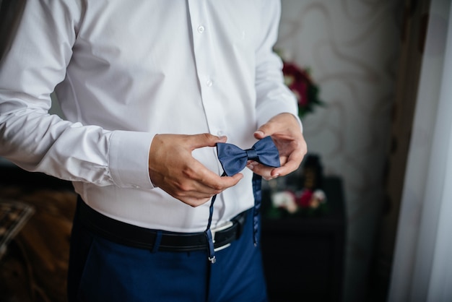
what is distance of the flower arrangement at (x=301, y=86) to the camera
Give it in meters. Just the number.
1.817
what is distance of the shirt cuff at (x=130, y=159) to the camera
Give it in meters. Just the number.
0.977
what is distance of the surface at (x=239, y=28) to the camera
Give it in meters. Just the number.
1.118
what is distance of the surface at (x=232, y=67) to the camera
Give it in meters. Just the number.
1.123
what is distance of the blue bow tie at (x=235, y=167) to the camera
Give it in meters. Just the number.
0.998
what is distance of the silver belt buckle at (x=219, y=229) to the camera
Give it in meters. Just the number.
1.130
